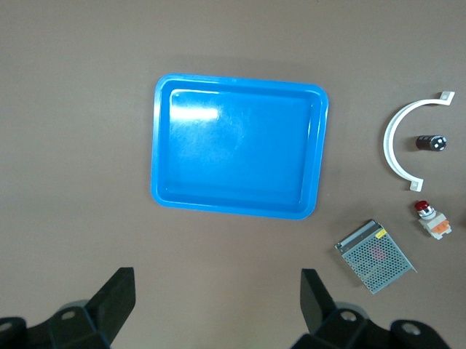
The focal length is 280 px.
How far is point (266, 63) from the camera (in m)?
0.552
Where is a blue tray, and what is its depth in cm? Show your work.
Position in the image: (238, 145)
Edges: (154, 139), (321, 153)
Size in pixels = √((321 - 154)² + (153 - 139)²) = 168 px
Actual size ≈ 33.2 cm
Depth = focal length × actual size / size in pixels = 280 × 33.2 / 168 = 55.3 cm
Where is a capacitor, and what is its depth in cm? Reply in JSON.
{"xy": [435, 143], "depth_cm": 51.7}
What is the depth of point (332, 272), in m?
0.617
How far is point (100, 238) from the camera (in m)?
0.629
